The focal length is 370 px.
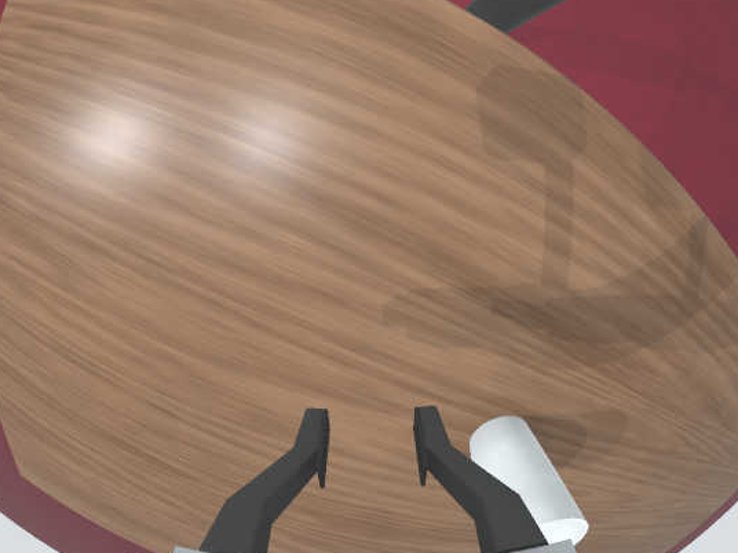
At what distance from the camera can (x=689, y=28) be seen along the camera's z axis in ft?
2.18

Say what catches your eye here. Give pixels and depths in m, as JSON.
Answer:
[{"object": "cup", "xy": [528, 476], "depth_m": 0.211}]

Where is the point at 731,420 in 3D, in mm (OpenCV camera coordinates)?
(506, 194, 313)

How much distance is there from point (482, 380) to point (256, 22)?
28.1cm

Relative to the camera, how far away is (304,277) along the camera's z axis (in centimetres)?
23.0

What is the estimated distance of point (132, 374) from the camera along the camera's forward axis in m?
0.26

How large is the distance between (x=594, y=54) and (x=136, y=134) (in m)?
1.05

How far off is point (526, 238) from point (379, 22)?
0.16m

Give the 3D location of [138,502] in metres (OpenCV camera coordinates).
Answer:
(-0.293, 0.285, 0.347)

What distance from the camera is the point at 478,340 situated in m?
0.25

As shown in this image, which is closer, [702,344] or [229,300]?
[229,300]

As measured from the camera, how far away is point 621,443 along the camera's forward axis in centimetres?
30.4

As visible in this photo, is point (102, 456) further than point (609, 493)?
No

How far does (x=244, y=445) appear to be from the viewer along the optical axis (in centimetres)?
29.1

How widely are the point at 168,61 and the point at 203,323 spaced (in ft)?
0.58

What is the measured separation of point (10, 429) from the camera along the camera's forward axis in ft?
1.03

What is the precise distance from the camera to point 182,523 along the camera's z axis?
359mm
